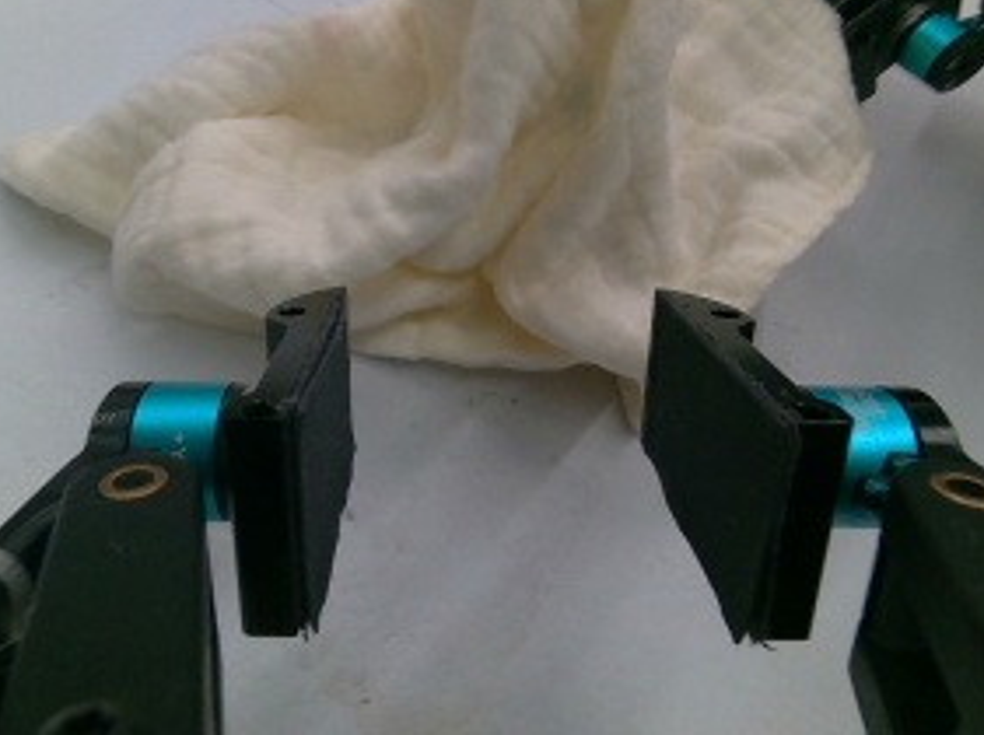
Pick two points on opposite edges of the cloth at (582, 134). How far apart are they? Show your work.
Physical size ≈ 15.2 cm
Edges: (226, 325), (825, 5)
Size in the image = sqrt((825 - 226)^2 + (325 - 5)^2) = 679 px
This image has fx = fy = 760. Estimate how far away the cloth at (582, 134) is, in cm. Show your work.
Depth = focal length * physical size / size in the image = 760 * 15.2 / 679 = 17.0 cm
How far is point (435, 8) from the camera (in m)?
0.166
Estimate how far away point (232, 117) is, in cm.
17.7
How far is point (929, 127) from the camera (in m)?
0.288
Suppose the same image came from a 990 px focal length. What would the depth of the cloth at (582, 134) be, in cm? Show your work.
Depth = focal length * physical size / size in the image = 990 * 15.2 / 679 = 22.2 cm
